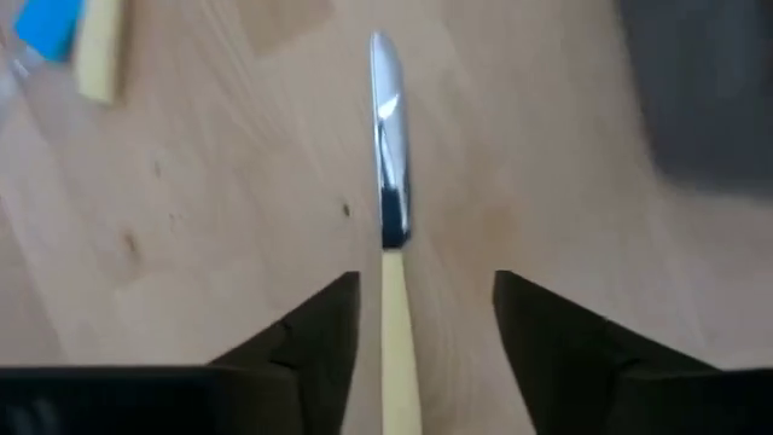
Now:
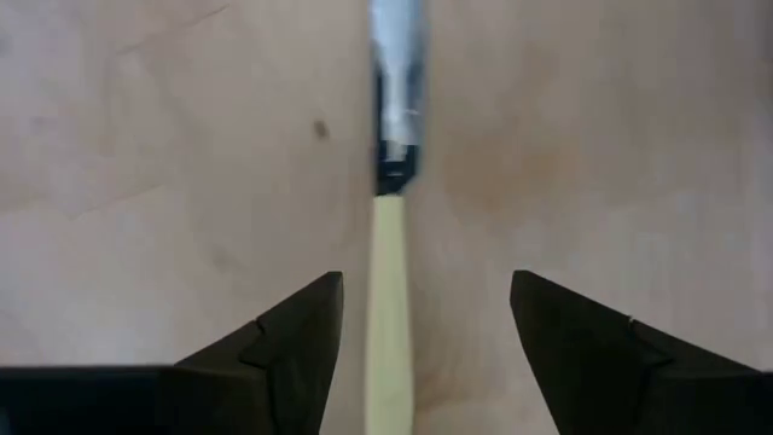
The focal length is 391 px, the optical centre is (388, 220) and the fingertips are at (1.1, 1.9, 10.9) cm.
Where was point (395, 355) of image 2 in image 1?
[406, 380]
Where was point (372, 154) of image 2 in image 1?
[380, 225]
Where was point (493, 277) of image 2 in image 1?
[477, 315]
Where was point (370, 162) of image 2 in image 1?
[378, 230]
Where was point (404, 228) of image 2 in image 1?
[405, 275]
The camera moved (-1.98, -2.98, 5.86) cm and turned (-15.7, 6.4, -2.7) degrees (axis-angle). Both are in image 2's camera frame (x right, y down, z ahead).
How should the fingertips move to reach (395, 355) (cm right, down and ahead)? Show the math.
In image 1: (406, 380)
Lens distortion: small
Without the rotation = (406, 380) rotated by (15.7, -6.4, 2.7) degrees = (358, 265)
Disparity in y = 265 - 355 = -90 px
Pixels from centre = 265 - 220 = 45 px
Depth = (focal length * move down - pixels from centre * move ahead) / disparity = (391 * (-2.98) - 45 * 5.86) / (-90) = (-1165.18 - 263.7) / (-90) = -1428.88 / (-90) = 15.9 cm
Right of the camera = (x - centre x) * depth / focal length = (395 - 388) * 15.9 / 391 = 0.3 cm
Down from the camera = (y - centre y) * depth / focal length = (355 - 220) * 15.9 / 391 = 5.5 cm
From the fingertips = (right, down, depth) - fingertips = (0.3, 5.5, 15.9) - (1.1, 1.9, 10.9) = (-0.8, 3.6, 5.0) cm
Between the fingers? no
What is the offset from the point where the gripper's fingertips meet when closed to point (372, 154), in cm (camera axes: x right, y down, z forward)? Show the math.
In image 1: (380, 225)
Lens distortion: small
Without the rotation = (380, 225) rotated by (15.7, -6.4, 2.7) degrees = (337, 113)
Disparity in y = 113 - 154 = -41 px
Pixels from centre = 113 - 220 = -107 px
Depth = (focal length * move down - pixels from centre * move ahead) / disparity = (391 * (-2.98) - (-107) * 5.86) / (-41) = (-1165.18 - (-627.02)) / (-41) = -538.16 / (-41) = 13.1 cm
Right of the camera = (x - centre x) * depth / focal length = (372 - 388) * 13.1 / 391 = -0.5 cm
Down from the camera = (y - centre y) * depth / focal length = (154 - 220) * 13.1 / 391 = -2.2 cm
From the fingertips = (right, down, depth) - fingertips = (-0.5, -2.2, 13.1) - (1.1, 1.9, 10.9) = (-1.6, -4.1, 2.2) cm
Between the fingers? no
